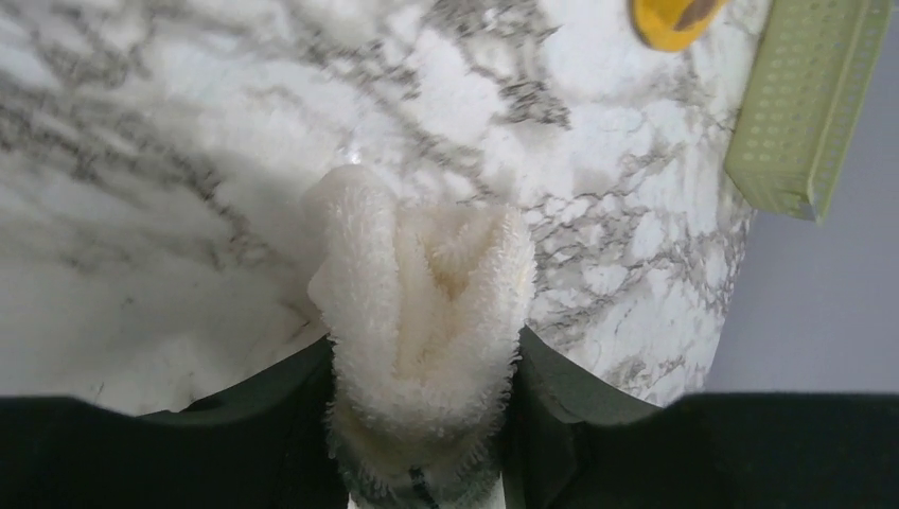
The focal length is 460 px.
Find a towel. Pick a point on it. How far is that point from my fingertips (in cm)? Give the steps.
Where the fingertips would meet: pixel (431, 317), depth ≈ 14.9 cm
Towel: pixel (422, 281), depth ≈ 11.0 cm
Forward = object depth - fingertip depth = 11.0 - 14.9 = -3.9 cm
Right of the fingertips ≈ 0.0 cm
Down from the fingertips ≈ -1.3 cm
Distance = √(forward² + right² + down²) = √((-3.9)² + 0.0² + (-1.3)²) = 4.1 cm
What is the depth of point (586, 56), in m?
0.28
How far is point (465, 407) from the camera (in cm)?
9.1
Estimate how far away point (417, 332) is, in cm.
10.4
